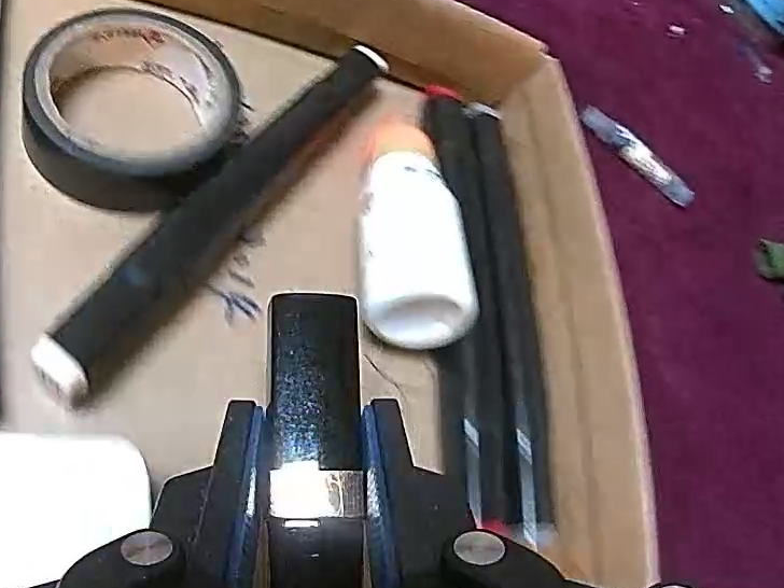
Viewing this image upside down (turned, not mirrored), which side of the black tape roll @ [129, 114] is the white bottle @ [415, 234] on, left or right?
Left.
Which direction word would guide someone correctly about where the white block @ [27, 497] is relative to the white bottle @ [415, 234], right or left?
Left.
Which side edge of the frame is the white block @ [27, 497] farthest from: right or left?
Right.
